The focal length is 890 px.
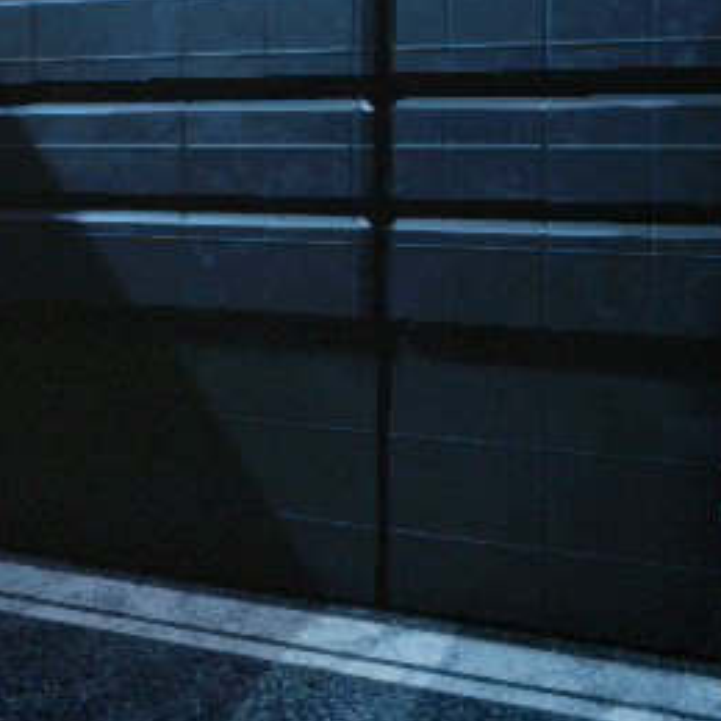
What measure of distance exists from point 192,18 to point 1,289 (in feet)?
9.78

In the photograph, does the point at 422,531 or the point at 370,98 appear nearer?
the point at 370,98

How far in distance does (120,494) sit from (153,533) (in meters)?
0.45

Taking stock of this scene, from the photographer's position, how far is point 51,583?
8.27 metres

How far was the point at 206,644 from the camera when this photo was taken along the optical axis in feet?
23.7

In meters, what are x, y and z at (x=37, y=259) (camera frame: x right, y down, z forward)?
(-2.77, -0.94, 7.96)

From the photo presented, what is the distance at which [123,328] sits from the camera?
26.3 ft

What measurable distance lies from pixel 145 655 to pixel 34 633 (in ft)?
3.17

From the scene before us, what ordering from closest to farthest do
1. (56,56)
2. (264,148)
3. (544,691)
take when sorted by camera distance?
(544,691), (264,148), (56,56)

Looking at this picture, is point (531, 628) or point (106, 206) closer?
point (531, 628)

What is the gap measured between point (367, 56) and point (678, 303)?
295 centimetres

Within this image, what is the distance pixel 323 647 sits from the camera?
23.4 ft

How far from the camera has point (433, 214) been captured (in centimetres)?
679

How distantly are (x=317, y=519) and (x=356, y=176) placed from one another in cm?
281

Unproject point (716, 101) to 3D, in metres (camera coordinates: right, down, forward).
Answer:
(2.45, -1.77, 5.69)

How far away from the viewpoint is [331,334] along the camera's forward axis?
24.0 feet

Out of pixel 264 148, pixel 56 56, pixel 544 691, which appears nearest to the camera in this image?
pixel 544 691

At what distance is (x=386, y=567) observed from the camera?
7.74 metres

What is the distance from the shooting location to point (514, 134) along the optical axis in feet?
20.4

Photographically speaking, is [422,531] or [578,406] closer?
[578,406]

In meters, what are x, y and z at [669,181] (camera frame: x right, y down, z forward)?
(2.15, -1.24, 5.89)

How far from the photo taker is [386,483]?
7.61 metres

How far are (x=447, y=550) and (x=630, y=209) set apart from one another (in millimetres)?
2997
